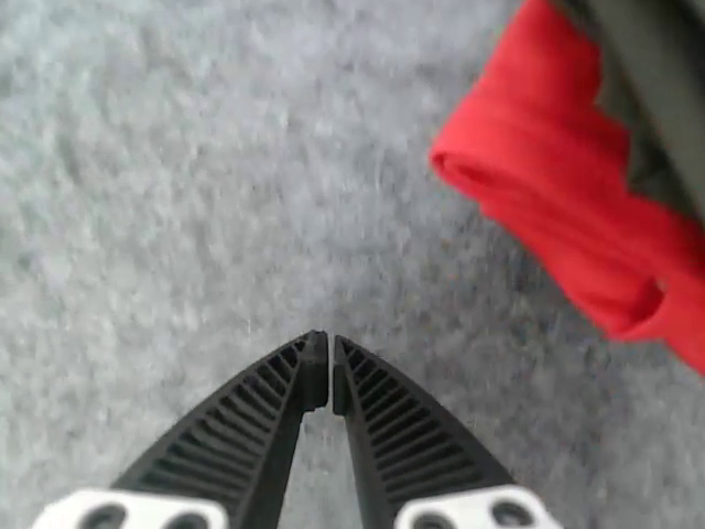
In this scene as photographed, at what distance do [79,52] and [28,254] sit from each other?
65 mm

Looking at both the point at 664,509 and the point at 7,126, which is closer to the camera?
the point at 664,509

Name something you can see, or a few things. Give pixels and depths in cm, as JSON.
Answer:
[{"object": "dark shirt", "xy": [650, 77], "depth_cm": 7.5}, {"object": "red shirt", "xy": [562, 219], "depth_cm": 9.8}]

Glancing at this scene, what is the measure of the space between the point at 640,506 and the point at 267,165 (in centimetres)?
14.0

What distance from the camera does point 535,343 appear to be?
0.454 ft

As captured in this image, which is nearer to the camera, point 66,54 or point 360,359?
point 360,359

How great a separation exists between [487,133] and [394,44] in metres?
0.071

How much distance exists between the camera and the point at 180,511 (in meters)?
0.072

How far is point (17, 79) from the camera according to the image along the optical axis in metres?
0.155

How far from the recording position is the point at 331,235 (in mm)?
144

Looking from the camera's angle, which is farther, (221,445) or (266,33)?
(266,33)

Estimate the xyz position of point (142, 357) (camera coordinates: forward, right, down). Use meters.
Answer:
(0.142, -0.063, 0.026)

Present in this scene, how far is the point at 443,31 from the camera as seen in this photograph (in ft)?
0.499

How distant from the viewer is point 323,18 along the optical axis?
6.07 inches

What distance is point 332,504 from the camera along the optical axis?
134mm

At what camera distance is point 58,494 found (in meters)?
0.138

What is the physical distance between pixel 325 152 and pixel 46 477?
121 mm

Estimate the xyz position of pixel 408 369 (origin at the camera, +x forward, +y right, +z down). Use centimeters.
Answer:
(13.8, 1.3, 2.9)
